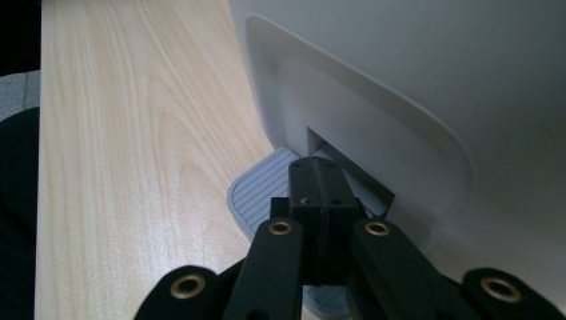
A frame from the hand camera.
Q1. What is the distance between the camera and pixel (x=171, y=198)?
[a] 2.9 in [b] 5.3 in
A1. b

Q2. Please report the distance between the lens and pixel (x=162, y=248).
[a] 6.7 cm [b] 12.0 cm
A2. b

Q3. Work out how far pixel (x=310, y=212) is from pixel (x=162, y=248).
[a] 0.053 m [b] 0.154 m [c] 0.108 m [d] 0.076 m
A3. d

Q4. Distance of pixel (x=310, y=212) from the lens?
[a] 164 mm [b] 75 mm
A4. b

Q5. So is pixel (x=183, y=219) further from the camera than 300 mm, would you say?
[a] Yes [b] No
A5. b

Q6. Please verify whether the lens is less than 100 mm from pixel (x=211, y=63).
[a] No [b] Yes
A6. a

